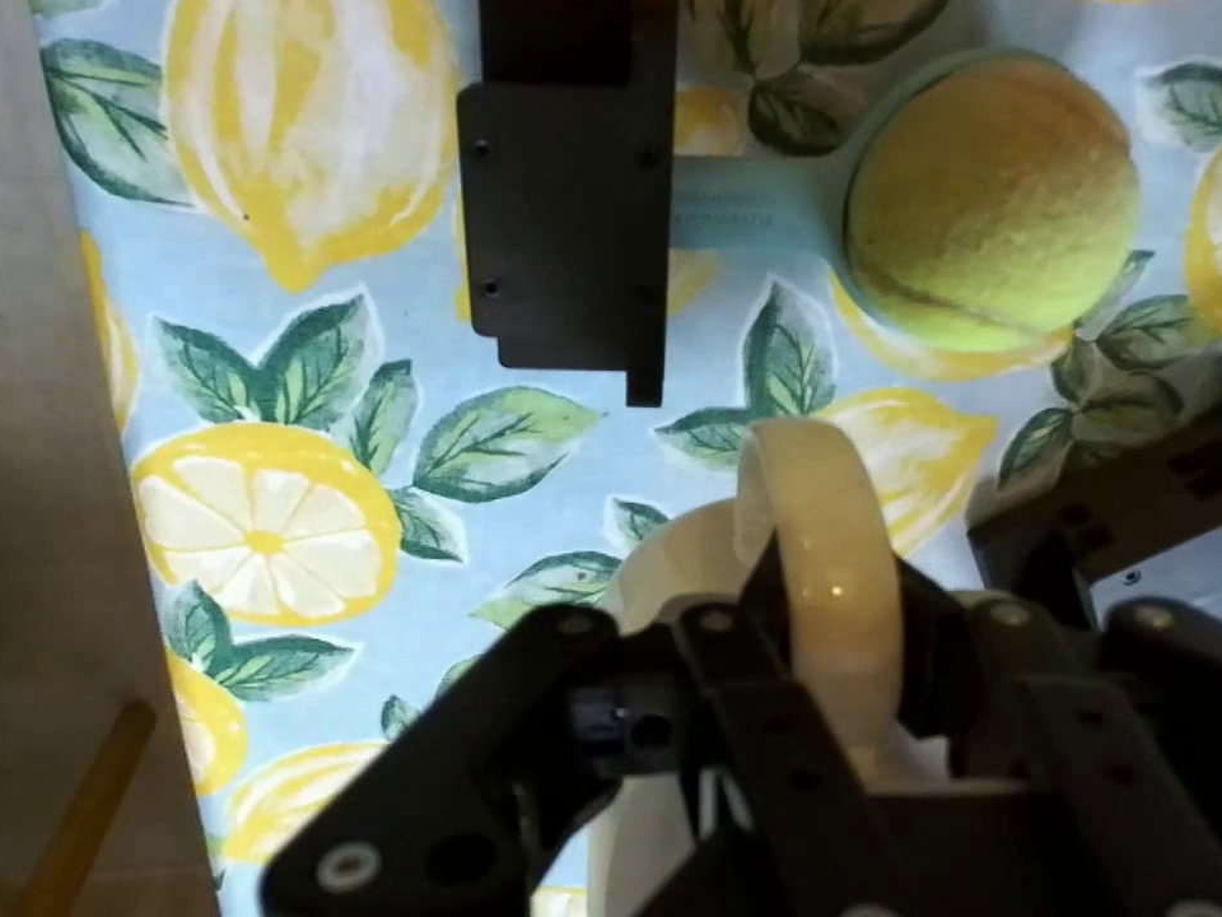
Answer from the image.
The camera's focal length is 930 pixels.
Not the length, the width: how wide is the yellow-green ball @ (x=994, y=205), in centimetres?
6.4cm

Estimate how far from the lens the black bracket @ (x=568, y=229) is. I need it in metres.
0.209m

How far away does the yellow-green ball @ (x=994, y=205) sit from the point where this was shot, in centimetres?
19.8cm

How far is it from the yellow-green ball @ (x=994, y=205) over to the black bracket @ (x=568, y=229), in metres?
0.092m

